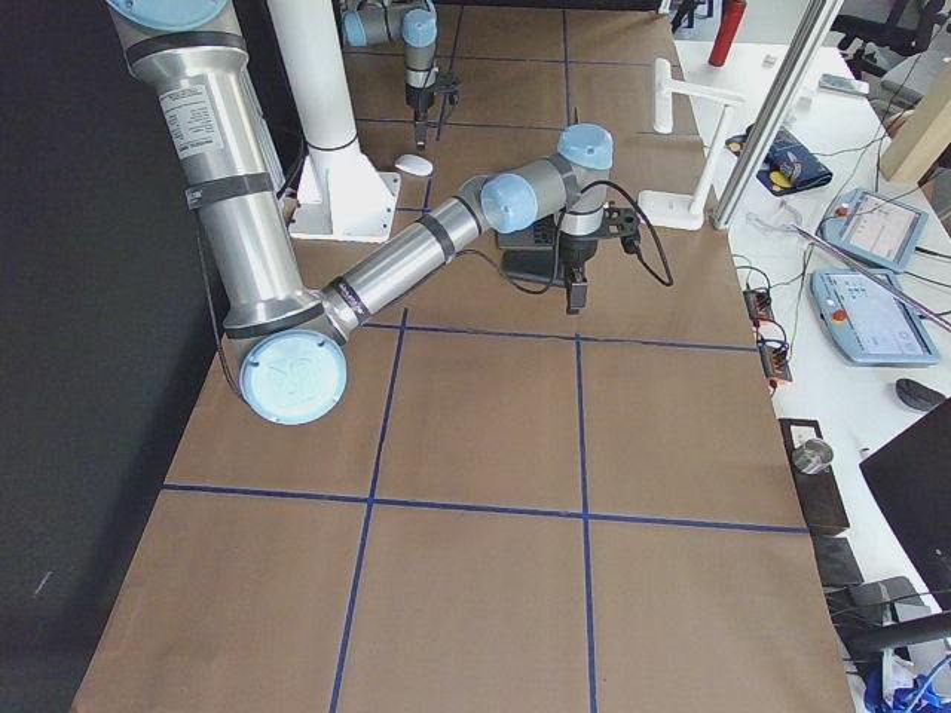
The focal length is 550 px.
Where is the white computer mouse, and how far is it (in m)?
(413, 164), 1.565 m
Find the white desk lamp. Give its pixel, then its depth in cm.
(656, 208), 145.3 cm
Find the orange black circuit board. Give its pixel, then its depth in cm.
(758, 302), 138.4 cm
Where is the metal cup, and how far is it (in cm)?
(813, 455), 108.2 cm
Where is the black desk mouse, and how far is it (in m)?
(916, 394), 1.248 m
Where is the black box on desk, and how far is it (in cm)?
(812, 456), 107.9 cm
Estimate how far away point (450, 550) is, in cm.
97.3
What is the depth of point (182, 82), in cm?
54.8
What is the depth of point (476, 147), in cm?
164.2
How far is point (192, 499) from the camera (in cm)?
102.5
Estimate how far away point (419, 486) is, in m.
1.038
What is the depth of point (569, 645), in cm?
88.8
